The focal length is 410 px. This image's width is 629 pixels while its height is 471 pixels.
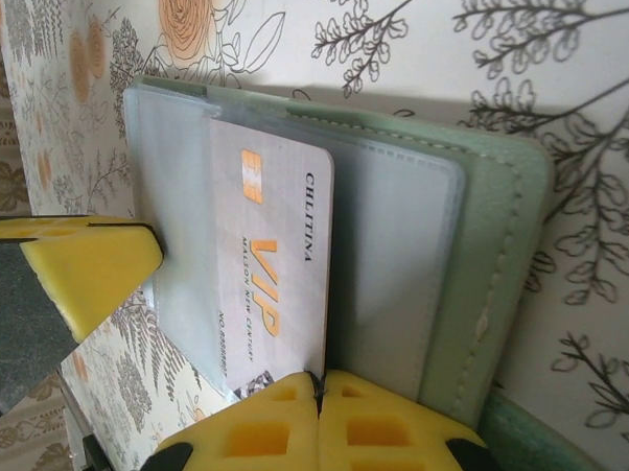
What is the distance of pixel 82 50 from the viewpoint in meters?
0.228

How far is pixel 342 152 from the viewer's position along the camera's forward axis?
8.0cm

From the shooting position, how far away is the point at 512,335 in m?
0.066

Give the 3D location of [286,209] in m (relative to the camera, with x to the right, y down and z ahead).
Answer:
(-0.006, -0.005, 0.085)

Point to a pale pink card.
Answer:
(274, 249)

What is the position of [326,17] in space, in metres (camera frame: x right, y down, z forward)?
(0.002, -0.046, 0.085)

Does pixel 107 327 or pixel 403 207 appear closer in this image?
pixel 403 207

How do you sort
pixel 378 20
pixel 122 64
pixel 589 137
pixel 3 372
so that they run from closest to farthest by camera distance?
1. pixel 589 137
2. pixel 378 20
3. pixel 3 372
4. pixel 122 64

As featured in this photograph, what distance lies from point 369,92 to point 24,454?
29.77 inches

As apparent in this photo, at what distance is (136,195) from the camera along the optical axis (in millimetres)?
163

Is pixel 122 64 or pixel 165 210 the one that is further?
pixel 122 64

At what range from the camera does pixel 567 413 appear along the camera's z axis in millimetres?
61

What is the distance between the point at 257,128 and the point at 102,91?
157 millimetres

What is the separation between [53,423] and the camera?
24.06 inches

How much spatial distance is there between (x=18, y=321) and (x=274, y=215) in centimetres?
9.0

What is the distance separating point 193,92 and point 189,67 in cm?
1.8

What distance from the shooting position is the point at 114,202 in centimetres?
22.6

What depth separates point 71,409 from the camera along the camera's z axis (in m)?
0.532
